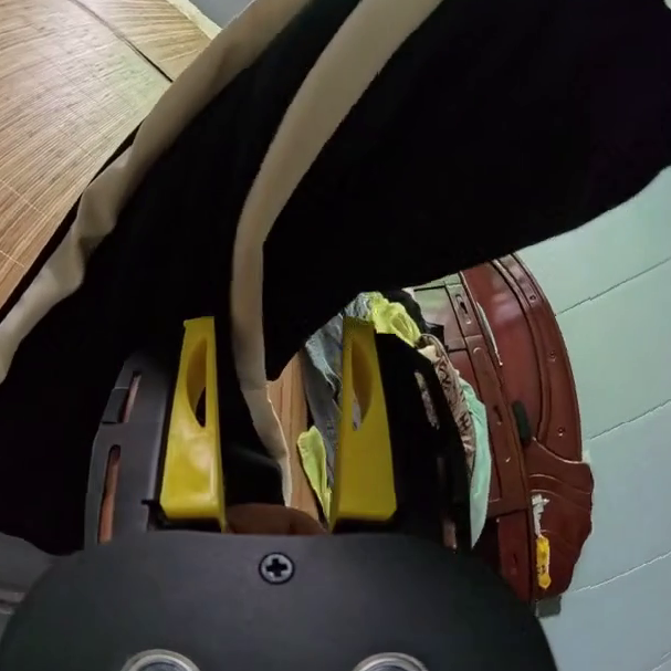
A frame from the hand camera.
Q1. closer to camera: the spot at (324, 345) or the spot at (492, 538)?
1) the spot at (492, 538)
2) the spot at (324, 345)
A1. 2

Q2. Distance from camera: which is greater, the spot at (512, 278) or the spot at (56, 117)?
1) the spot at (512, 278)
2) the spot at (56, 117)
A2. 1

Q3. Which one's nearer, the spot at (507, 344) or the spot at (19, 224)?
1) the spot at (19, 224)
2) the spot at (507, 344)
A3. 1

Q4. Say the depth of the spot at (552, 385).
1) 118.3 cm
2) 36.4 cm
3) 79.9 cm
4) 53.9 cm
A4. 1

Q5. How far is the spot at (507, 344) to the spot at (56, 117)?
1) 77.3 cm
2) 165.8 cm
A5. 2

